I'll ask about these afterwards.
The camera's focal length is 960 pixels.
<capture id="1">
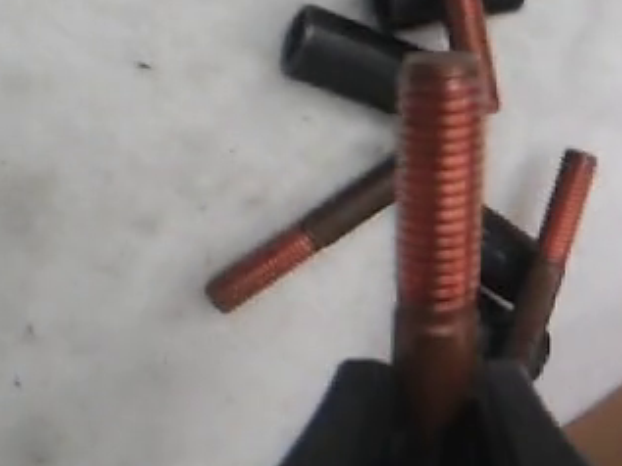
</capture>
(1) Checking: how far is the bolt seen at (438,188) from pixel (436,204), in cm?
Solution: ~0.2 cm
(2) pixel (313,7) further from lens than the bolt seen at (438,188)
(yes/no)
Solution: Yes
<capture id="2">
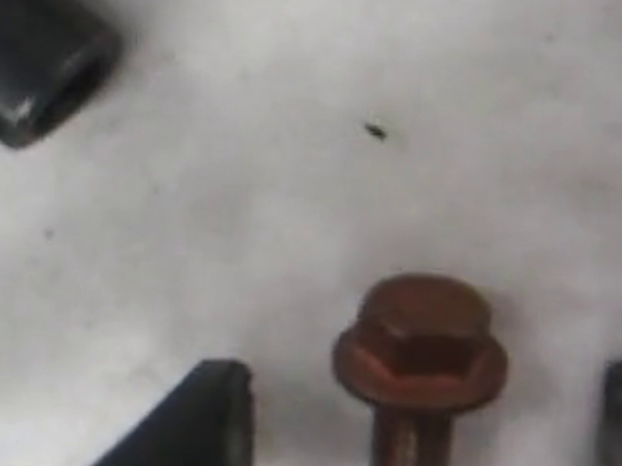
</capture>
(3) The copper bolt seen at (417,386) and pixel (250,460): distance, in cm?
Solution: ~2.3 cm
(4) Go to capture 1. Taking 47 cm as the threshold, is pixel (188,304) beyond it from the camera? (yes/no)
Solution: No
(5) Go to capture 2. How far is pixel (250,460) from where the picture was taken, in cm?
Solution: ~11.8 cm
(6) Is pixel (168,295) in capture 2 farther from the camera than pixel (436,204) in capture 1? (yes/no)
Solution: Yes
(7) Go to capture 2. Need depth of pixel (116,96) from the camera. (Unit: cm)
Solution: ~12.1 cm
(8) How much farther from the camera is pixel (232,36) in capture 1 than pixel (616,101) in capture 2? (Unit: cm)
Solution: 12.2 cm
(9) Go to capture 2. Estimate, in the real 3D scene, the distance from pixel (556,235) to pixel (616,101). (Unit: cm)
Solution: ~1.8 cm
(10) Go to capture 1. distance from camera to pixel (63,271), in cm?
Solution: ~23.9 cm
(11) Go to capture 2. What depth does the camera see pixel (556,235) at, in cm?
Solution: ~11.5 cm
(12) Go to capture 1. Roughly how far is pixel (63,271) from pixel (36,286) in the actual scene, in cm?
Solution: ~0.7 cm
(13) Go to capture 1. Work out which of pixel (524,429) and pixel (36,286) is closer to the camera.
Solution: Pixel (524,429)
